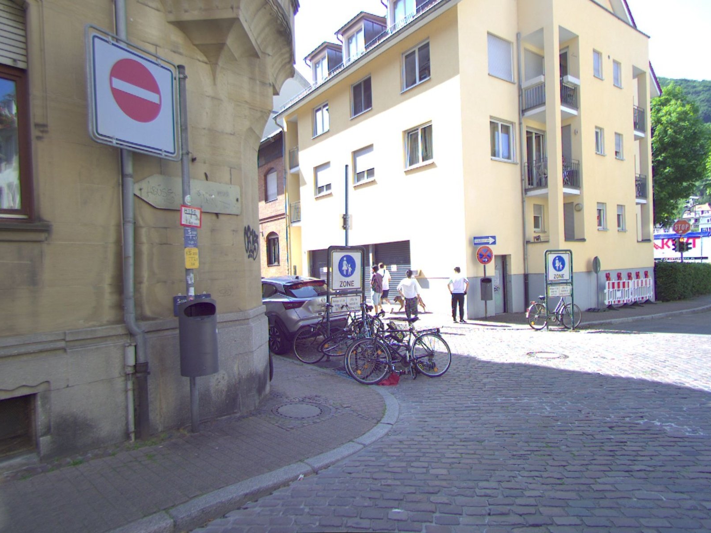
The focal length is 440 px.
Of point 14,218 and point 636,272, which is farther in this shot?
point 636,272

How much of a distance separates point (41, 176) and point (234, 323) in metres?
2.26

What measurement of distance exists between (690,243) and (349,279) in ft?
115

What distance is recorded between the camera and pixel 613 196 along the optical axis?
58.0ft

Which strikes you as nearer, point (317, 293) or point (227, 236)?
point (227, 236)

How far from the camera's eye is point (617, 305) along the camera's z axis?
16.0 m

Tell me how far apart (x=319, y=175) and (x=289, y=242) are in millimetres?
4318

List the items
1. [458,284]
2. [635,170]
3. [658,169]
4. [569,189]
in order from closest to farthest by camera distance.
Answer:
1. [458,284]
2. [569,189]
3. [635,170]
4. [658,169]

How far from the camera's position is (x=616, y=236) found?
17791mm

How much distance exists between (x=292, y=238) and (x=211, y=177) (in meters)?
19.1

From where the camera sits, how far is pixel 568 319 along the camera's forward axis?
12.8 metres

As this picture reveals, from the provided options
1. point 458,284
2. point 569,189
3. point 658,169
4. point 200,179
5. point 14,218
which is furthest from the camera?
point 658,169

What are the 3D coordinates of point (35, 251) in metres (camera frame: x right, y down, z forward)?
(-2.69, -0.12, 3.64)

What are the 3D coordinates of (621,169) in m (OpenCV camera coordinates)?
(10.89, -3.85, 18.15)

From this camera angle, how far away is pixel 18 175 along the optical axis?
12.5 ft

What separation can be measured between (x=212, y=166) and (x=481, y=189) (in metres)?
11.6

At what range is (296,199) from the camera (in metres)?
23.8

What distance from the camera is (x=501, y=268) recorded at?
15.7 metres

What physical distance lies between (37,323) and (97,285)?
54cm

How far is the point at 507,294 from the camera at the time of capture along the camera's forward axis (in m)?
15.7

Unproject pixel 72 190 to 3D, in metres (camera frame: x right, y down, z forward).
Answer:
(-2.53, -0.65, 3.88)

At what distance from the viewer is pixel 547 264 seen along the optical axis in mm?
12193
